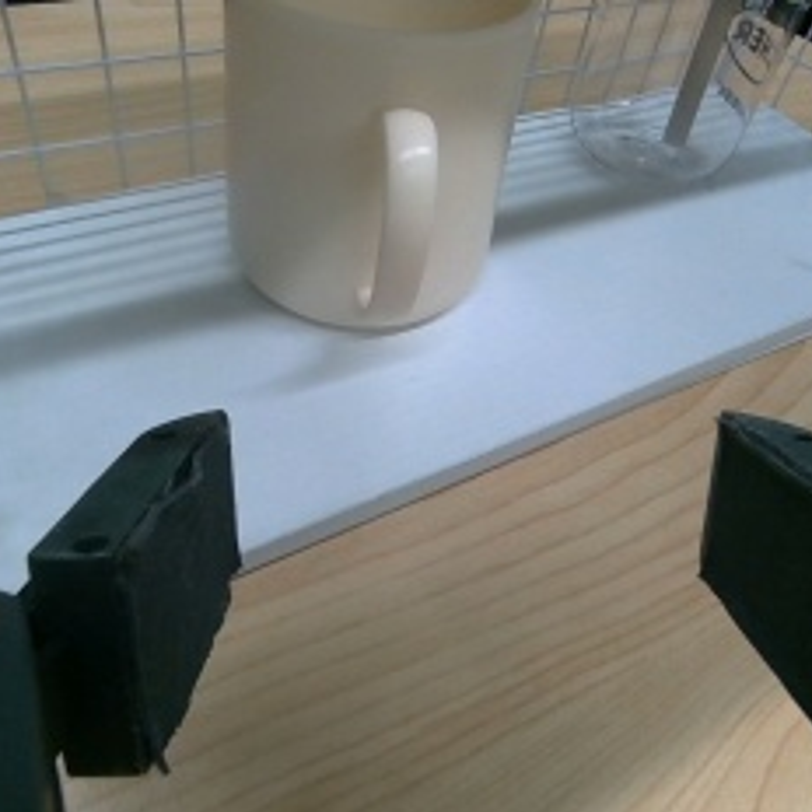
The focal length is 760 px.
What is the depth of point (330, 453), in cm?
20.5
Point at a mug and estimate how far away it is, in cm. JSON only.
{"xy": [372, 82], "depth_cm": 17.4}
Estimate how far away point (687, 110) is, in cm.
28.2
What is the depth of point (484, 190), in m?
0.214
